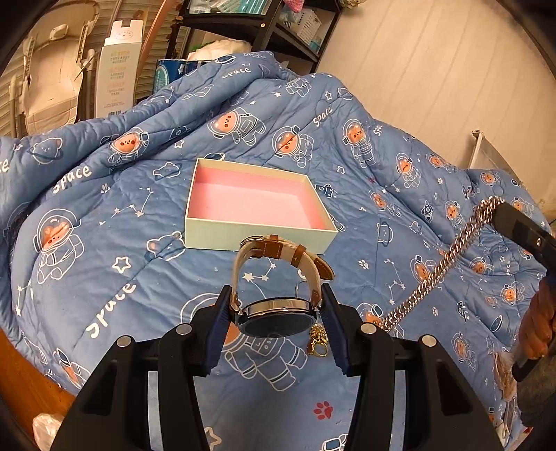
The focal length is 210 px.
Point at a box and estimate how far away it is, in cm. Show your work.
Location: (236, 201)
Endpoints: (187, 202), (327, 212)
Size in the image = √((327 − 187)² + (212 − 202)²) = 140 px
Physical size ≈ 21.5 cm
Depth = focal length × physical size / size in the image = 210 × 21.5 / 140 = 32.2 cm
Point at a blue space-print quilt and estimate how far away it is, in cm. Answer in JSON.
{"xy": [97, 263], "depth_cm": 17.0}
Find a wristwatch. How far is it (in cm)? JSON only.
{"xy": [273, 317], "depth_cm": 9.2}
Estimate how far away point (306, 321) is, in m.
0.10
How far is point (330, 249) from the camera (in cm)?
33.1
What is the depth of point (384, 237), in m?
0.40
